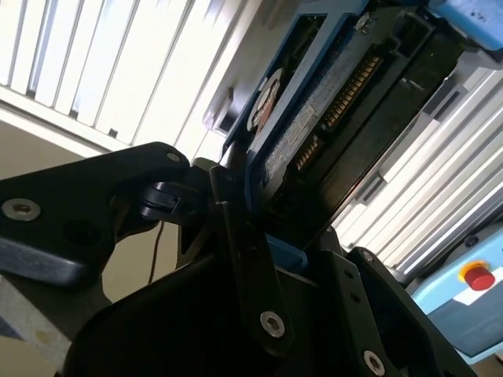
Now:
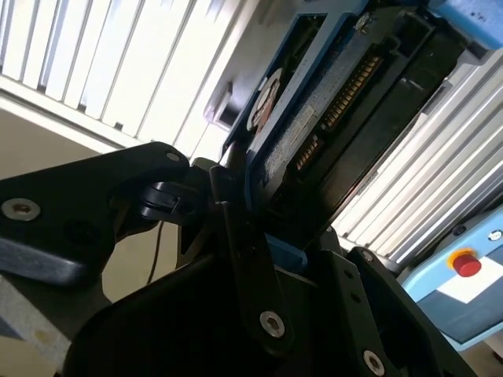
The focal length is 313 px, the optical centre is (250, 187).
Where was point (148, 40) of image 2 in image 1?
[144, 42]
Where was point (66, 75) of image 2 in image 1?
[57, 80]
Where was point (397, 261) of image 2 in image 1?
[404, 272]
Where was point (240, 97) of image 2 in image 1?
[240, 103]
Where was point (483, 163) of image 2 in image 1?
[497, 171]
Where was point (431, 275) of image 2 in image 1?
[441, 288]
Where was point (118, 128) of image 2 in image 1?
[112, 135]
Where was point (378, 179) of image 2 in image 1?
[386, 187]
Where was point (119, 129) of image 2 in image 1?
[114, 136]
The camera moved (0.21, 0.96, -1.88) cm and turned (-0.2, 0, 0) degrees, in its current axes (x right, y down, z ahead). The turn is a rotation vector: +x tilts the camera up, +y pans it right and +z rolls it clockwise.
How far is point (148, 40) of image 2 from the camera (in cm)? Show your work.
Same point in image 1: (144, 42)
Lens distortion: small
With the camera's turn undone = (144, 42) rotated by (0.2, 0, 0) degrees = (144, 41)
Disparity in x = 144 − 148 = -4 px, too small to triangulate
Estimated depth ≈ 29.9 cm
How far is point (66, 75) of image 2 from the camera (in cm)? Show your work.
Same point in image 1: (57, 80)
Lens distortion: small
With the camera's turn undone = (57, 80) rotated by (0.2, 0, 0) degrees = (57, 79)
Disparity in x = 57 − 66 = -9 px, too small to triangulate
Estimated depth ≈ 31.5 cm
